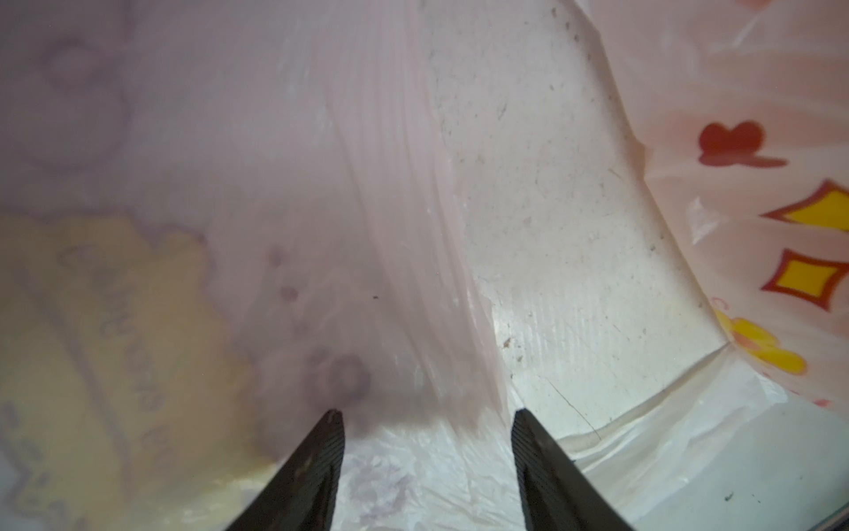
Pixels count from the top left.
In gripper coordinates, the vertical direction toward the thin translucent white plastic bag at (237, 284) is up.
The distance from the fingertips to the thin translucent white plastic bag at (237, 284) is 7.1 cm.
